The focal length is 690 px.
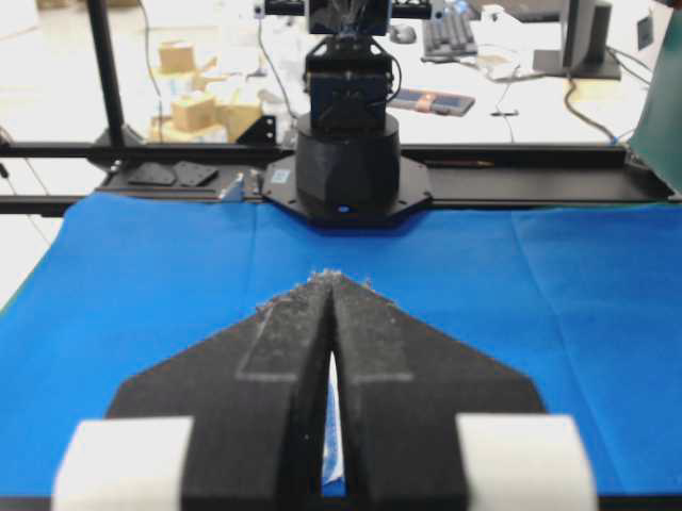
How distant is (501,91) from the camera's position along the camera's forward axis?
130.8 centimetres

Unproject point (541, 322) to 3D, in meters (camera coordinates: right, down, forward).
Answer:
(0.184, 0.050, 0.621)

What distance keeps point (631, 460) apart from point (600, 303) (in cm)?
19.7

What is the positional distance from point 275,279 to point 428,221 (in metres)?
0.202

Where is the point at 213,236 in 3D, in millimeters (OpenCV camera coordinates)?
(-135, -32, 759)

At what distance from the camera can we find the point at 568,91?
129.2cm

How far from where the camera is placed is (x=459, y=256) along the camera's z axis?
28.39 inches

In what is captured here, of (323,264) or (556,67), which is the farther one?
(556,67)

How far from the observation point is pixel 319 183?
0.790 m

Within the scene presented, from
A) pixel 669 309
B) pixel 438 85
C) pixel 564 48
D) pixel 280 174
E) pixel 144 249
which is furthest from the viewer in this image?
pixel 438 85

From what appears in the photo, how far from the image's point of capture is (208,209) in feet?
2.654

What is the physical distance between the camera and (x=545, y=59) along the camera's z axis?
4.877 ft

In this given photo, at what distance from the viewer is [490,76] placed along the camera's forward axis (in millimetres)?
1387

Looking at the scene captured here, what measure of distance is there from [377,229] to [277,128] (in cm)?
28.3

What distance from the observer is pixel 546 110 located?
3.978 feet

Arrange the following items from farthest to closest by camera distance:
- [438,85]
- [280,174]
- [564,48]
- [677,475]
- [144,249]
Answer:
[438,85], [564,48], [280,174], [144,249], [677,475]

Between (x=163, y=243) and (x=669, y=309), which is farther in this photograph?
(x=163, y=243)

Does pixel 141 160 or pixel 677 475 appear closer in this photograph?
pixel 677 475

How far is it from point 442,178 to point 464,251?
20.2 centimetres

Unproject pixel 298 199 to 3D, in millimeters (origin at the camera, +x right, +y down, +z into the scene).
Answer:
(-44, -77, 800)

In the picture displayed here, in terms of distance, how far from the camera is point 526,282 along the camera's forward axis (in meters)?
0.676

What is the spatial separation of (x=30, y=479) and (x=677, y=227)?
0.679 metres

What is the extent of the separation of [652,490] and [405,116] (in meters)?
0.848
